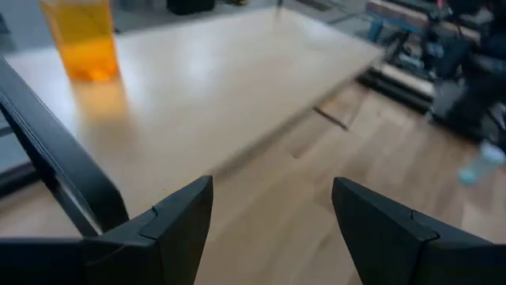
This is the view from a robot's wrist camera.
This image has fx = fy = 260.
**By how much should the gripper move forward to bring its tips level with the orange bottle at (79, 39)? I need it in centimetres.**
10.2 centimetres

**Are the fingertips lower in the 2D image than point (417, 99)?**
yes

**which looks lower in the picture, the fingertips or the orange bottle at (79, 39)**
the fingertips

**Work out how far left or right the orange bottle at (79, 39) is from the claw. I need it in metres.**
0.138 metres to the left

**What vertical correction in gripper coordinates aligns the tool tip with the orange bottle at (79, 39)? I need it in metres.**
0.064 metres up

